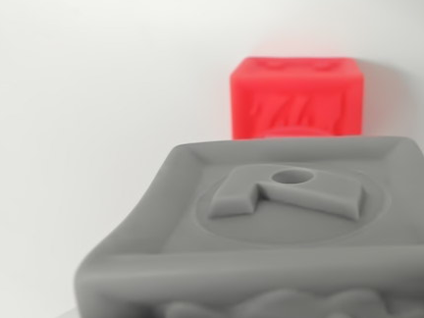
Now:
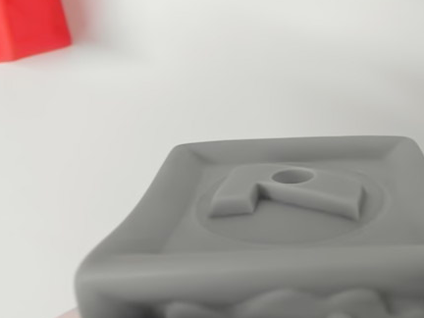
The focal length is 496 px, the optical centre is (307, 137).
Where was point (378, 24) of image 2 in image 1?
out of view
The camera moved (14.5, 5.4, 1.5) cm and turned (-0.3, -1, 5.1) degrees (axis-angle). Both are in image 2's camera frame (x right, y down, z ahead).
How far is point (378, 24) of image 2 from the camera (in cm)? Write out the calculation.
In image 1: out of view, so can't triangulate
Estimated depth ≈ 24.8 cm
